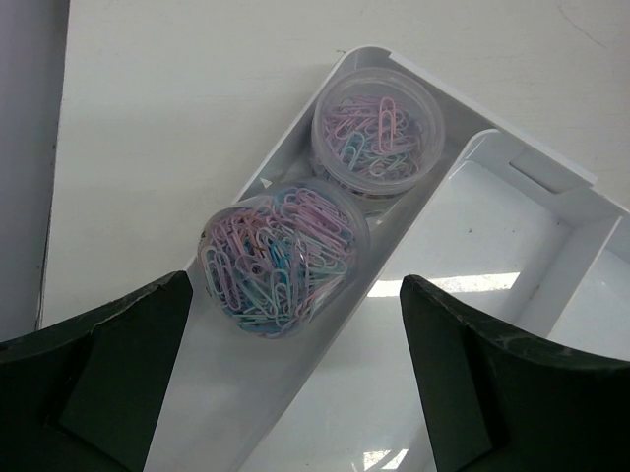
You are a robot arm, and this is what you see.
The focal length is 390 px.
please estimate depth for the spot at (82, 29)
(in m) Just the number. 0.239
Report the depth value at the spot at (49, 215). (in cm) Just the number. 22.1
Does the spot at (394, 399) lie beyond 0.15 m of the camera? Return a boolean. true
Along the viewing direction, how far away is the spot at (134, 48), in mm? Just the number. 237
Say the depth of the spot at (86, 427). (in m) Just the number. 0.084
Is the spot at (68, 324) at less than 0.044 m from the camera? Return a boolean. false
